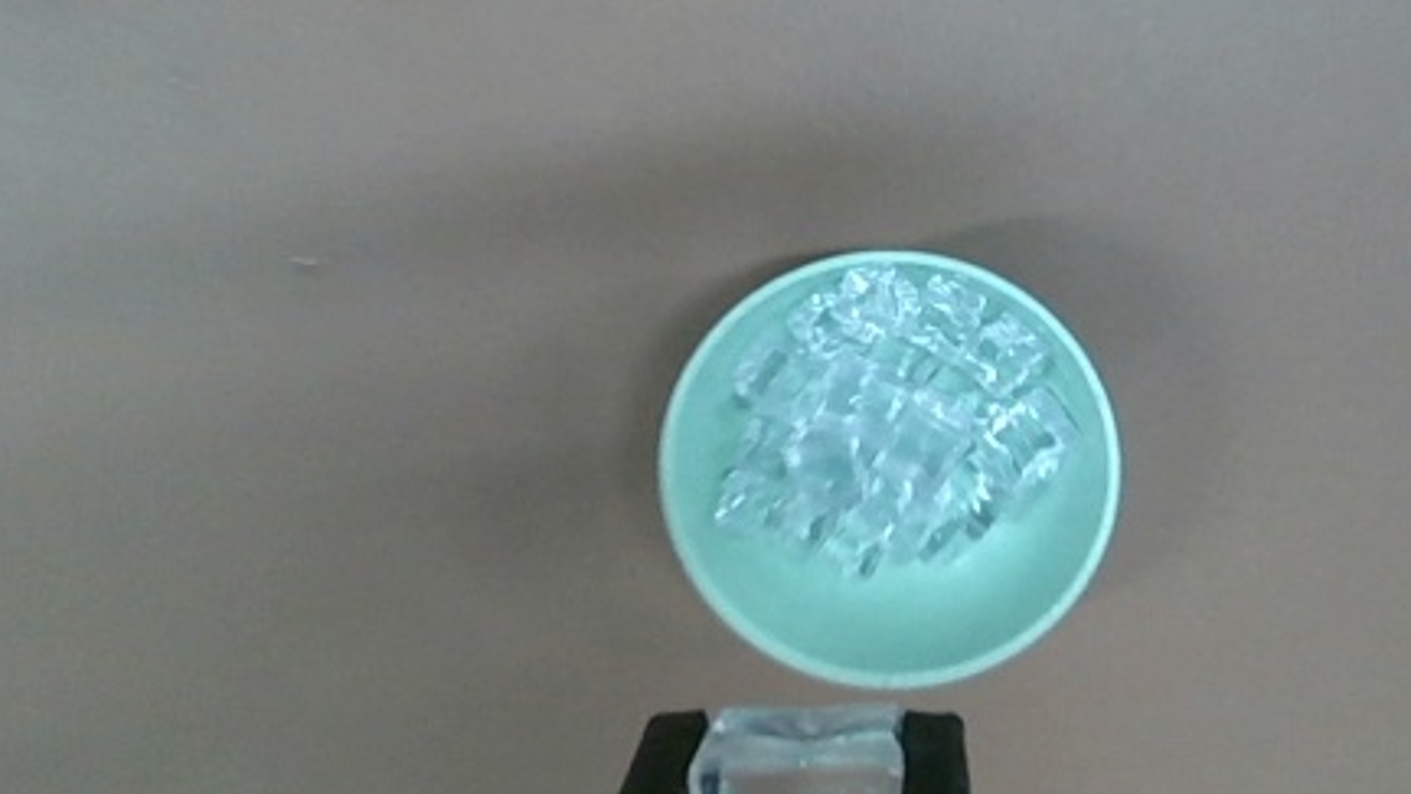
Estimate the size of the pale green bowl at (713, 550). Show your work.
True size ≈ 13.6 cm
Opposite edges: (658, 470), (1121, 470)
Apparent size = 1121 − 658 = 463 px
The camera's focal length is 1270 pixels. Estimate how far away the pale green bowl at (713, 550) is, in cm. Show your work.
Distance from the camera = focal length × true size ÷ apparent size = 1270 × 13.6 ÷ 463 = 37.3 cm
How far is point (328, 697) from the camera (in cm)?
44.6
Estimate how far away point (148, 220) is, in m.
0.411
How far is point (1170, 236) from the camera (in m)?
0.401
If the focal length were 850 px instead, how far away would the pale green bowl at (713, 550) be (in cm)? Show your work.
Distance from the camera = focal length × true size ÷ apparent size = 850 × 13.6 ÷ 463 = 25.0 cm
